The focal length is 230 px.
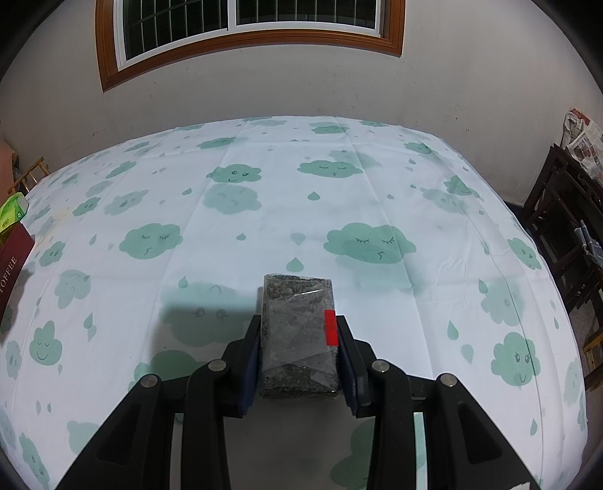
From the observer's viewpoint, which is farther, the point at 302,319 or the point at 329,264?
the point at 329,264

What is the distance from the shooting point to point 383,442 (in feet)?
0.14

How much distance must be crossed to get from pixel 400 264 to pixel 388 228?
0.04 meters

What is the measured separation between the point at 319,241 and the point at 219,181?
13.8cm

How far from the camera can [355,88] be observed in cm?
81.7

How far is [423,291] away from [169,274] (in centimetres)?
18.2

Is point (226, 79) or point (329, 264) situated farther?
point (226, 79)

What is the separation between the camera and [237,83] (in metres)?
0.80

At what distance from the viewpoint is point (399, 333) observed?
0.410 ft

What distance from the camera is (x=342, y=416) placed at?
0.10 metres

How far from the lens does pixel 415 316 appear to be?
0.13 metres

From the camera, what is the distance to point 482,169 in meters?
1.03

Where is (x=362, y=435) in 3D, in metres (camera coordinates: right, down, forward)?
(0.033, 0.088, 0.088)

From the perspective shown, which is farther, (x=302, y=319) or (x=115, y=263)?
(x=115, y=263)

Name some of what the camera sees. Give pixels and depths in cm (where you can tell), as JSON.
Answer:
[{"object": "clear pack", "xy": [300, 336]}, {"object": "table", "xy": [377, 196], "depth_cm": 21.4}]

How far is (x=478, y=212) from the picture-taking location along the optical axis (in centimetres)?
20.9

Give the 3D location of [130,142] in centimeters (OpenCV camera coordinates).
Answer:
(-39.7, -28.2, 39.2)

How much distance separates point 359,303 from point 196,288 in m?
0.11
